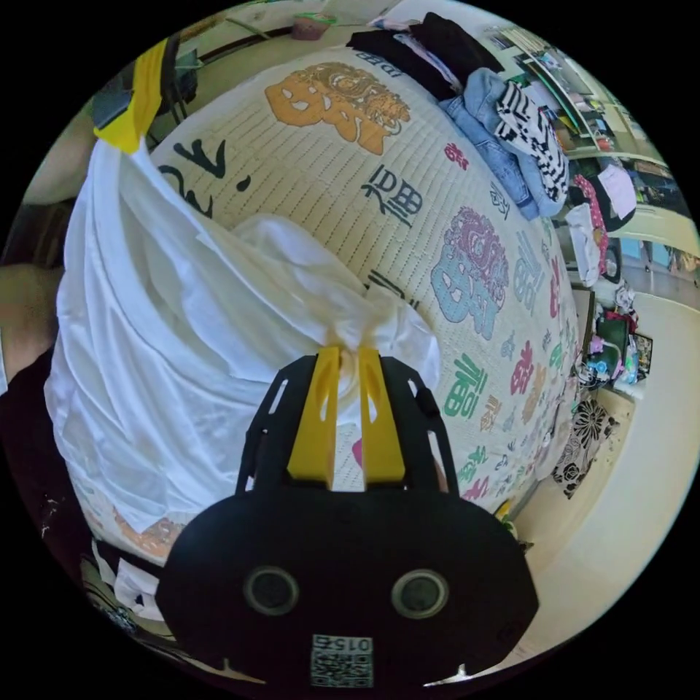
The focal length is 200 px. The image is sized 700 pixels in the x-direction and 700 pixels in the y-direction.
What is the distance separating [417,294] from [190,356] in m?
0.204

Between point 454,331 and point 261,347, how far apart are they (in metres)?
0.202

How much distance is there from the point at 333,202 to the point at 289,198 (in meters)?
0.036

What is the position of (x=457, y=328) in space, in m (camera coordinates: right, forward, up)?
(0.125, 0.220, 0.032)

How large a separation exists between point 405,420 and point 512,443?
542 millimetres

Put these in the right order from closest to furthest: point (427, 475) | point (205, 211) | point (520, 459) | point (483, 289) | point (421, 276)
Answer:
point (427, 475) → point (205, 211) → point (421, 276) → point (483, 289) → point (520, 459)

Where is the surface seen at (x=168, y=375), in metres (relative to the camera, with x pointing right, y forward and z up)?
(-0.143, 0.122, -0.016)

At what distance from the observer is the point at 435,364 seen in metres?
0.197

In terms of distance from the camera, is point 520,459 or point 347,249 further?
point 520,459

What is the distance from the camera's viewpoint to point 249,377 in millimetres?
142

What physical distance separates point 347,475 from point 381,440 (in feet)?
0.542

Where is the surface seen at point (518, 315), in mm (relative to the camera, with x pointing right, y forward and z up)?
(291, 280, 70)

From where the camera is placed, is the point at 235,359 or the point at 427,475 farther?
the point at 235,359

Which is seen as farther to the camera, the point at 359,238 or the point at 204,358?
the point at 359,238

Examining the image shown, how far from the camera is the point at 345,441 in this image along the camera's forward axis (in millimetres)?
189

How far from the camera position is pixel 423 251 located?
18.1cm

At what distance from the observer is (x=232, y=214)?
11.7 centimetres

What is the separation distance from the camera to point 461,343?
0.747ft

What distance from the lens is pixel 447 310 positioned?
0.681 ft

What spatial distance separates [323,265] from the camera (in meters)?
0.147

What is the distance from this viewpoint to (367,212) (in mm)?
153

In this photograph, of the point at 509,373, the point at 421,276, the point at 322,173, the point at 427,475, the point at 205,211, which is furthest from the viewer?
the point at 509,373

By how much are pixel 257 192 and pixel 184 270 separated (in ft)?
0.265
